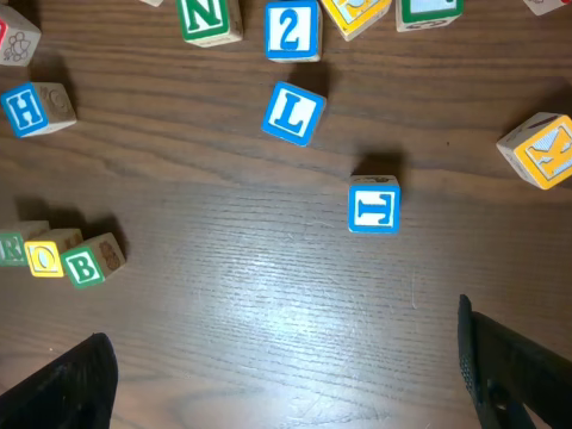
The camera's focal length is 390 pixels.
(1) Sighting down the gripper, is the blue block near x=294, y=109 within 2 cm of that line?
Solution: no
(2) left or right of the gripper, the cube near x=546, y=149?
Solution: right
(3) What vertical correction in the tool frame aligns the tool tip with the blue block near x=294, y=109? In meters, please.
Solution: up: 0.032
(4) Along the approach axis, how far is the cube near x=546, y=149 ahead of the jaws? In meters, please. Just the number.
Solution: 0.131
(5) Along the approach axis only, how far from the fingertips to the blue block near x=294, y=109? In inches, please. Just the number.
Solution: 6.3
